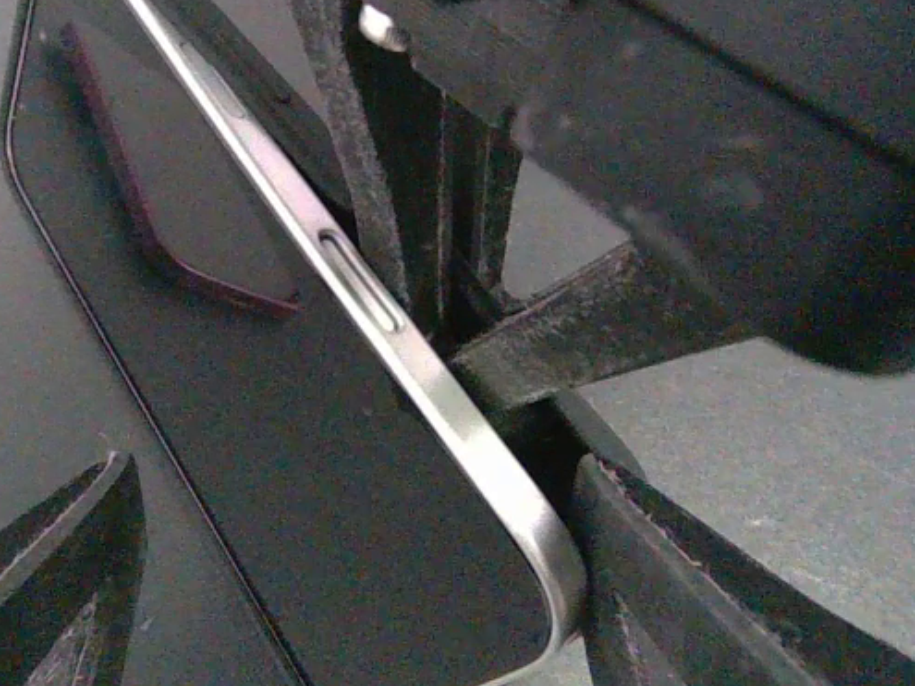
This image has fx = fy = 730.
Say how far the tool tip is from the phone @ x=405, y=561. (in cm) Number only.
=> 1.6
